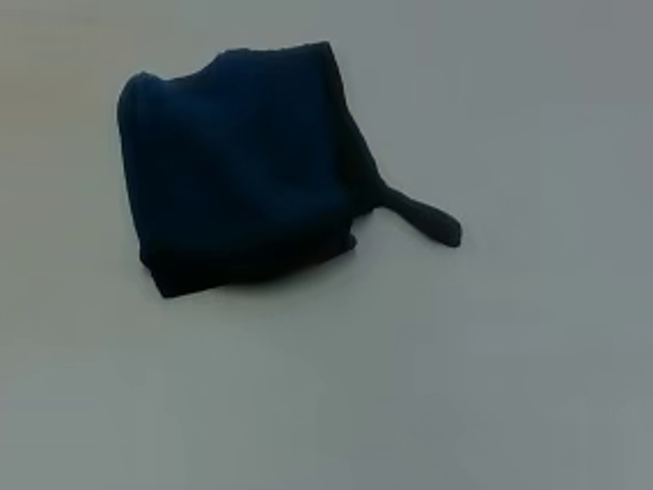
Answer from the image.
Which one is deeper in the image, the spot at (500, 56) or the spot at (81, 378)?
The spot at (500, 56).

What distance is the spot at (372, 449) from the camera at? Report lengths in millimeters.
Approx. 540 millimetres.

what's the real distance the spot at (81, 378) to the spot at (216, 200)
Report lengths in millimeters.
Approx. 103 millimetres.

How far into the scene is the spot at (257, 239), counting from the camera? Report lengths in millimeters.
Approx. 593 millimetres.

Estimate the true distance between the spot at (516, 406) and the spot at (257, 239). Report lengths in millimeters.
Approx. 130 millimetres.

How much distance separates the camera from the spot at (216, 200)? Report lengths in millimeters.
Approx. 607 millimetres.

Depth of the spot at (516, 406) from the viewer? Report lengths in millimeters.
Approx. 555 millimetres.

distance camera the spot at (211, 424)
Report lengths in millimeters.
Approx. 545 millimetres.

